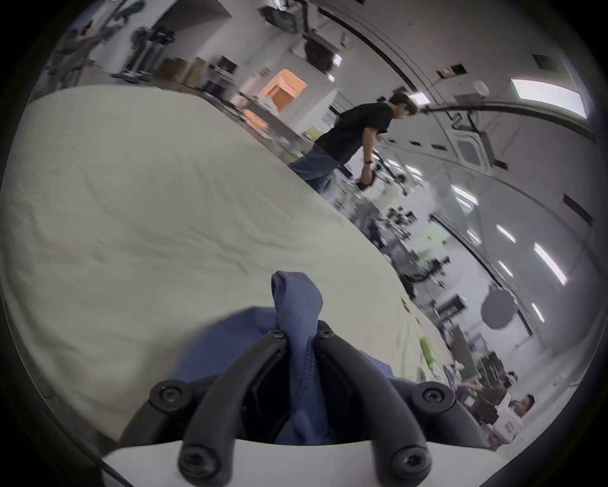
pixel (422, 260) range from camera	472.4 cm
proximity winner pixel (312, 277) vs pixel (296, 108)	pixel (312, 277)
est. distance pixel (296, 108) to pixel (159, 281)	718.7 cm
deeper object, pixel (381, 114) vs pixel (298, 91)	pixel (298, 91)
